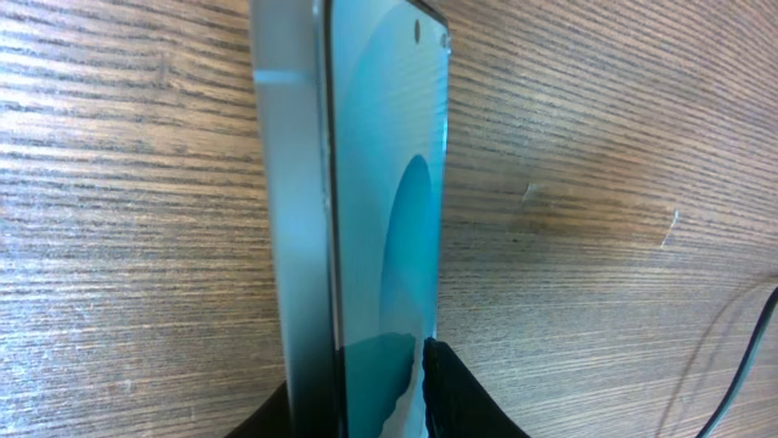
| the phone distance (gripper tips) (centimetres) | 5.5 |
